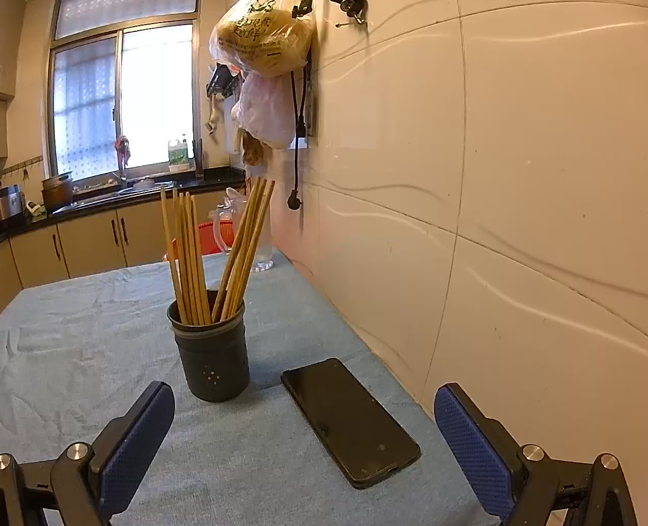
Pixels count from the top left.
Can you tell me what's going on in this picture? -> A gripper is held over a table with a blue-grey cloth, where a dark cup of chopsticks and a black phone sit beside a tiled wall, with a kitchen counter and window in the background.
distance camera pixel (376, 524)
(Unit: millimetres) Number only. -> 179
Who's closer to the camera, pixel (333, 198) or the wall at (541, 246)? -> wall at (541, 246)
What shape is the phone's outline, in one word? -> Rectangular
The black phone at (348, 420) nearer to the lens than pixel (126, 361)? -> Yep.
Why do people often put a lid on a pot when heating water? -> To make it boil faster
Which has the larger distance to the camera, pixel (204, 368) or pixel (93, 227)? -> pixel (93, 227)
